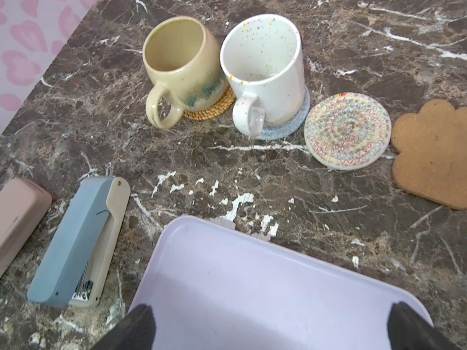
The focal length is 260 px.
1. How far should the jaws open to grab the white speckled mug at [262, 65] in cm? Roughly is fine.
The real width of the white speckled mug at [262, 65] is roughly 8 centimeters.
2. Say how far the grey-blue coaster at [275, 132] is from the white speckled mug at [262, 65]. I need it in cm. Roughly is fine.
distance from the grey-blue coaster at [275, 132] to the white speckled mug at [262, 65] is roughly 9 centimeters
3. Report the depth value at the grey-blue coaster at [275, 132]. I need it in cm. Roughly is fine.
The camera is separated from the grey-blue coaster at [275, 132] by 35 centimeters.
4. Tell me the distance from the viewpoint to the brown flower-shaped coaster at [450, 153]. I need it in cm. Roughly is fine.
From the viewpoint of this photo, the brown flower-shaped coaster at [450, 153] is 29 centimeters away.
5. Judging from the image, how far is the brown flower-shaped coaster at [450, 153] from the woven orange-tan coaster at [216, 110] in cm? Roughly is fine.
Taking depth into account, the brown flower-shaped coaster at [450, 153] and the woven orange-tan coaster at [216, 110] are 31 centimeters apart.
